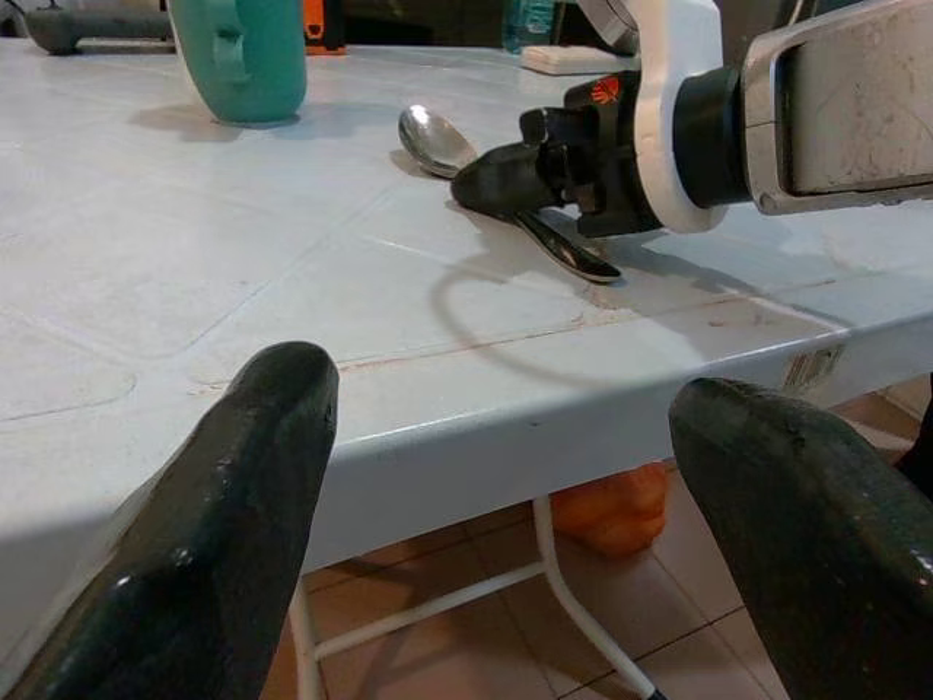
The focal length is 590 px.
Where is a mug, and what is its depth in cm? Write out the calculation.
Pixel: (236, 60)
Edges: (184, 62), (305, 62)
Apparent size = 305 - 184 = 121 px
Physical size: about 7.3 cm
Distance = focal length * physical size / apparent size = 590 * 7.3 / 121 = 35.6 cm
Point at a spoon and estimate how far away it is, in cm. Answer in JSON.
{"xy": [432, 137], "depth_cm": 32.4}
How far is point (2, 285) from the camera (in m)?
0.200
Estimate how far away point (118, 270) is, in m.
0.215
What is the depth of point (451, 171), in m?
0.324
